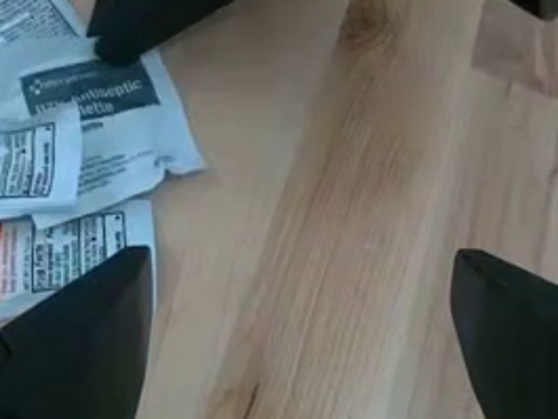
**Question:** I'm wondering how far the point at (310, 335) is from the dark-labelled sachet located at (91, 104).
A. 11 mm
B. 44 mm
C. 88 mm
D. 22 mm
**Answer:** C. 88 mm

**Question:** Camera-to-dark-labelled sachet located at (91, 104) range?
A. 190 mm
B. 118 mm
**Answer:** A. 190 mm

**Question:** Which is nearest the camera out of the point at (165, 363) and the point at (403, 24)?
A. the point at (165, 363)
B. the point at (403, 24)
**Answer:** A. the point at (165, 363)

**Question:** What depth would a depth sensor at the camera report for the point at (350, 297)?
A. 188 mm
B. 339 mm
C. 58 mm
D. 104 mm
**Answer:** A. 188 mm

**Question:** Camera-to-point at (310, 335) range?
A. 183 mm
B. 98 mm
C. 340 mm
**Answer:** A. 183 mm

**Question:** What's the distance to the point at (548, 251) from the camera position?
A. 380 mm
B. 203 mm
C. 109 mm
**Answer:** B. 203 mm

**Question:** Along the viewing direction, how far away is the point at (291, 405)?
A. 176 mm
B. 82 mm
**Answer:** A. 176 mm

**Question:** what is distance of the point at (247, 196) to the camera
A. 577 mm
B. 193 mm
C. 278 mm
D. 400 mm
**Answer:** B. 193 mm

